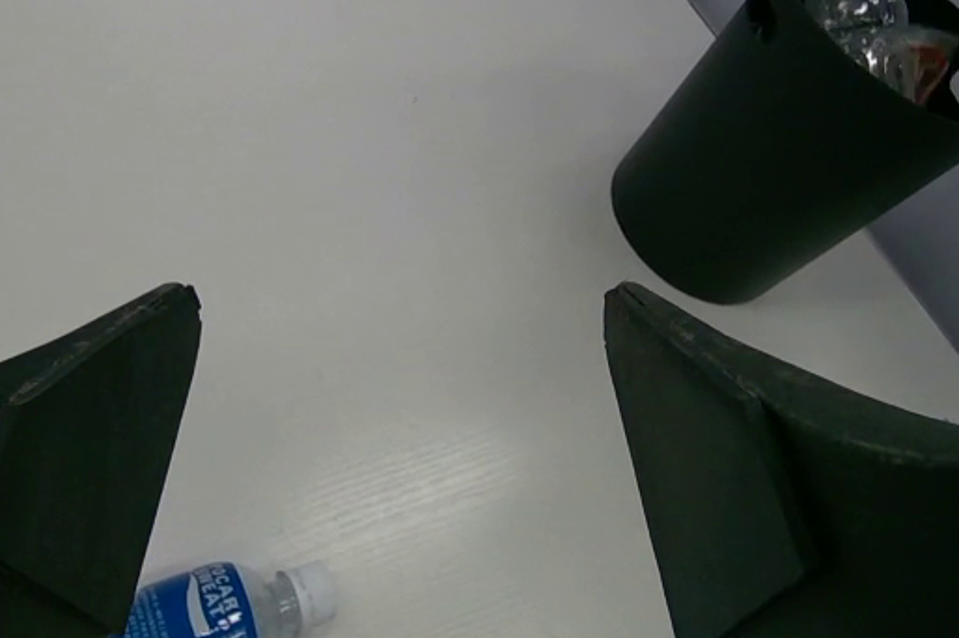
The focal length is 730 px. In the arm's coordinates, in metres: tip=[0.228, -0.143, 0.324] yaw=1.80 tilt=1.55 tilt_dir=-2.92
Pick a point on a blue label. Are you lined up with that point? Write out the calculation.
Blue label: at (198, 610)
Where the gripper would land if lowered straight down: (241, 572)
Error right in the picture ≈ -0.017 m
Error up in the picture ≈ -0.019 m
Picture right, in the arm's axes = (cos(yaw), sin(yaw)) = (cos(1.80), sin(1.80)) = (-0.227, 0.974)
Picture up, in the arm's axes = (-sin(yaw), cos(yaw)) = (-0.974, -0.227)
Move = error right × picture right + error up × picture up = -0.017 × (-0.227, 0.974) + (-0.019) × (-0.974, -0.227) = (0.022, -0.012) m
Goal = tip + move = (0.228, -0.143) + (0.022, -0.012) = (0.250, -0.155) m
Length of the move = √(0.022² + (-0.012)²) = 0.025 m
Lined up (within 0.02 m)? 0.025 ≥ 0.02, so no
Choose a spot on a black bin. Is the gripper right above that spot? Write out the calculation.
Black bin: at (780, 146)
Where the gripper would land if lowered straight down: (241, 572)
Error right in the picture ≈ 0.314 m
Error up in the picture ≈ 0.265 m
Picture right, in the arm's axes = (cos(yaw), sin(yaw)) = (cos(1.80), sin(1.80)) = (-0.227, 0.974)
Picture up, in the arm's axes = (-sin(yaw), cos(yaw)) = (-0.974, -0.227)
Move = error right × picture right + error up × picture up = 0.314 × (-0.227, 0.974) + 0.265 × (-0.974, -0.227) = (-0.329, 0.246) m
Goal = tip + move = (0.228, -0.143) + (-0.329, 0.246) = (-0.101, 0.103) m
Length of the move = √((-0.329)² + 0.246²) = 0.411 m
Lined up (within 0.02 m)? 0.411 ≥ 0.02, so no
